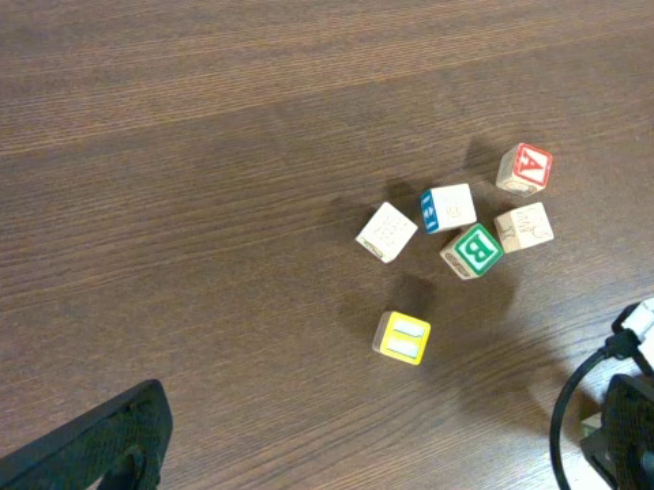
Which way, right or left, is the correct direction to pan the camera to centre the blue-sided cube near (450, 208)?

right

Which way should the blue-sided cube near (450, 208) be pushed to move it toward the middle of the photo, right or left?

left

